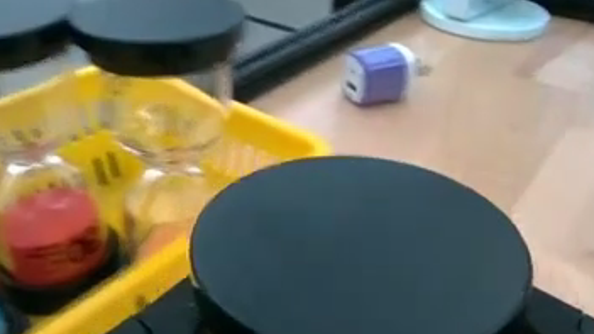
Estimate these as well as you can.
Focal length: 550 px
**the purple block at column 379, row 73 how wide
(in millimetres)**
Looks like 44 millimetres.

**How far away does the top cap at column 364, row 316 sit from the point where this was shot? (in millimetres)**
Somewhere near 68 millimetres.

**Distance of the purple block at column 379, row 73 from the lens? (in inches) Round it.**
The purple block at column 379, row 73 sits about 12 inches away.

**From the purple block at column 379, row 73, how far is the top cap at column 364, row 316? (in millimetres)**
Roughly 261 millimetres in a straight line.

